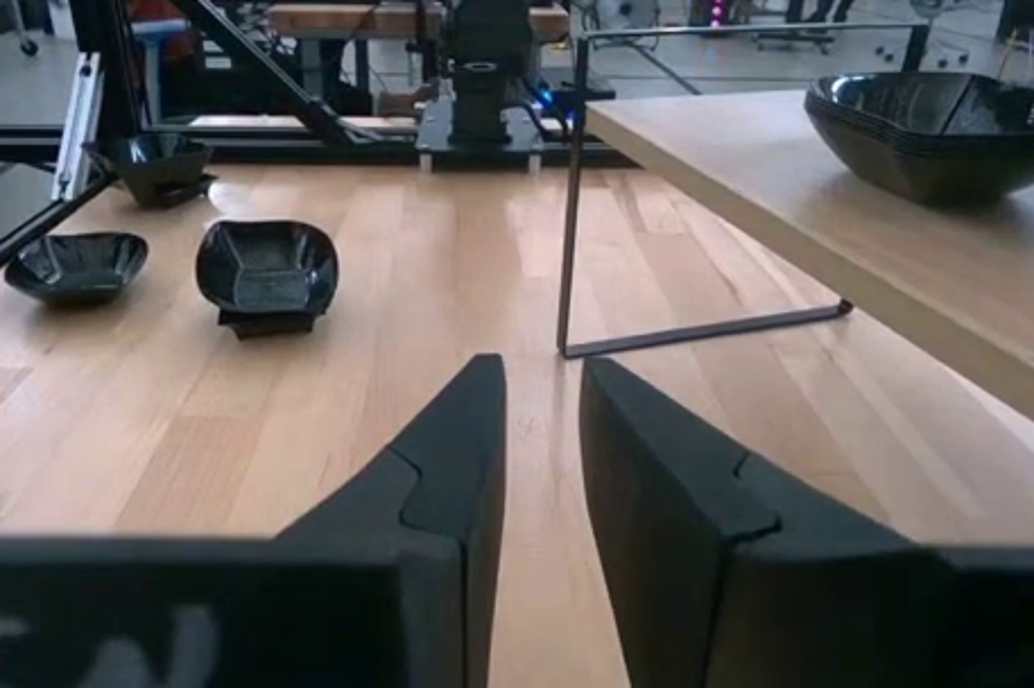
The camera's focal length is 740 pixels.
how wide would u say the square glossy black dish at (265, 268) is
Answer in centimeters. A rough figure will do. Tell me briefly. -> I'd put it at 9 centimetres.
depth of the square glossy black dish at (265, 268)
Answer in centimeters. A rough figure will do. Tell me briefly. -> Its depth is about 51 centimetres.
